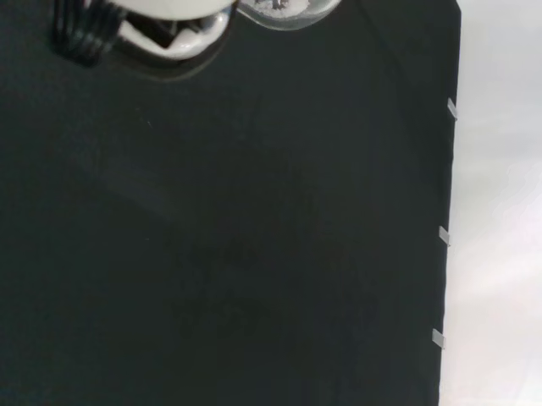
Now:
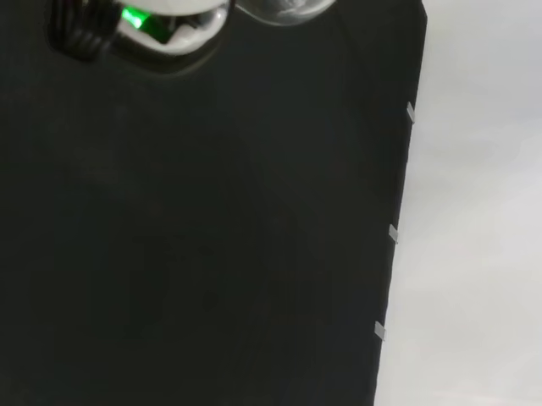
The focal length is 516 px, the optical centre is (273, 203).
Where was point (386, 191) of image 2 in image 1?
[433, 192]
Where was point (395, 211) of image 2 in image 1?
[444, 212]
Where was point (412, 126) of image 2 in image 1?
[455, 123]
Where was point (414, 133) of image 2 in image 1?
[458, 130]
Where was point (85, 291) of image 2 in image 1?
[123, 306]
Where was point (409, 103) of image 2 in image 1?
[449, 99]
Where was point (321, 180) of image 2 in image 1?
[361, 184]
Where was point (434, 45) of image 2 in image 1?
[471, 39]
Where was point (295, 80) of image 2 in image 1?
[326, 84]
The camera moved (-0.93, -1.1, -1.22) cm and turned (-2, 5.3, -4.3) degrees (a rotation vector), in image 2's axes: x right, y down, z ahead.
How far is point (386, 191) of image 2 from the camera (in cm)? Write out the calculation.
Same point in image 1: (433, 192)
Lens distortion: small
Corrected for the turn = (433, 192) rotated by (2, -5.3, 4.3) degrees = (383, 184)
Disparity in y = 184 − 191 = -7 px, too small to triangulate
Depth by eye ≈ 86.4 cm
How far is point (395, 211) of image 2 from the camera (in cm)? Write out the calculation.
Same point in image 1: (444, 212)
Lens distortion: small
Corrected for the turn = (444, 212) rotated by (2, -5.3, 4.3) degrees = (392, 205)
Disparity in y = 205 − 211 = -6 px, too small to triangulate
Depth by eye ≈ 89.5 cm
